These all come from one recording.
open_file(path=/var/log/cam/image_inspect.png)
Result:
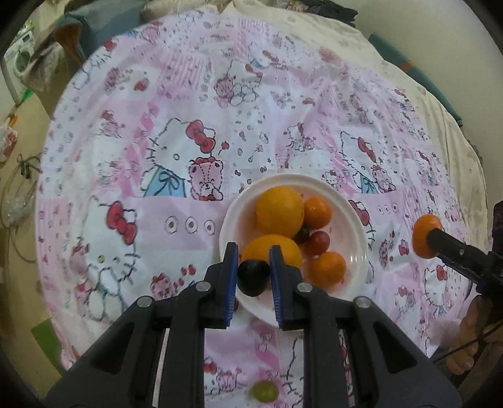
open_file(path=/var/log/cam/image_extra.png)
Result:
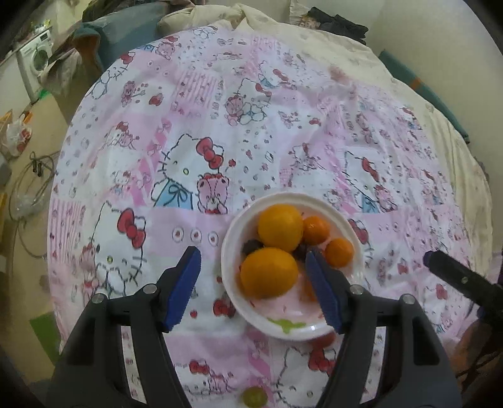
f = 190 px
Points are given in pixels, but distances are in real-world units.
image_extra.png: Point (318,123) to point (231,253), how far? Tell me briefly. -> About 31.0cm.
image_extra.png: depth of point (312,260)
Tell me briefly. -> 10.8cm, roughly.
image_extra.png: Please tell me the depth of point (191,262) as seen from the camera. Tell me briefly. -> Roughly 10.3cm.
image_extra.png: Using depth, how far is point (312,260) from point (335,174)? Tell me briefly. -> They're about 26.3cm apart.
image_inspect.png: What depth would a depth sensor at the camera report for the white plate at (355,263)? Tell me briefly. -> I'd say 23.0cm.
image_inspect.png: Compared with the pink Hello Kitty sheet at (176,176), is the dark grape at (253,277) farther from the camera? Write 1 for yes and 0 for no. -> 0
